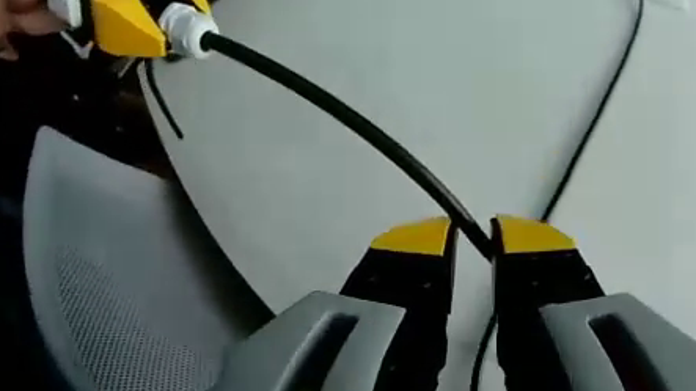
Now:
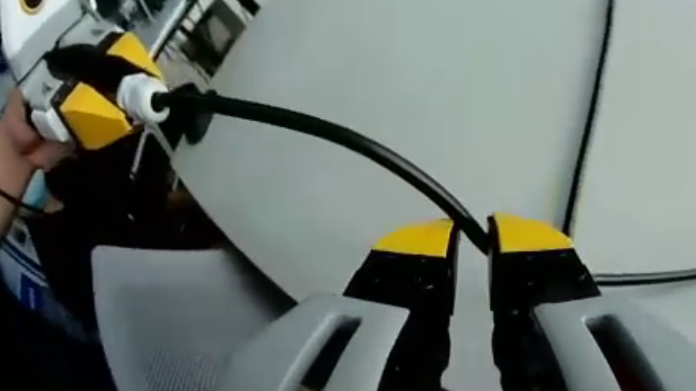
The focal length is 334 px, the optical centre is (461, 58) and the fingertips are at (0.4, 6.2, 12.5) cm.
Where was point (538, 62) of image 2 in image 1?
[530, 122]
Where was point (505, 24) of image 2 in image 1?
[509, 80]
